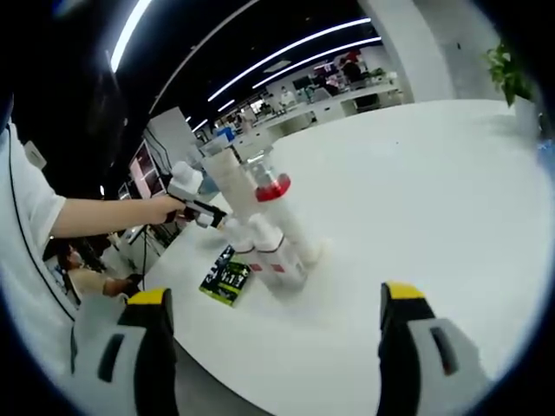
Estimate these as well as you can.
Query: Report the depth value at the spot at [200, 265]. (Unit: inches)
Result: 14.9 in.
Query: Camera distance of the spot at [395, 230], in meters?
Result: 0.218 m.
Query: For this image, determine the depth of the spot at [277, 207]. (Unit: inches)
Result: 7.8 in.
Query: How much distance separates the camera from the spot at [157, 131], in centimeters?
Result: 345.5 cm.
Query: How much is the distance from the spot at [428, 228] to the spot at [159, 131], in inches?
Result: 191.8 in.
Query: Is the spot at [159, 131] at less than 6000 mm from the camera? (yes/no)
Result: Yes.
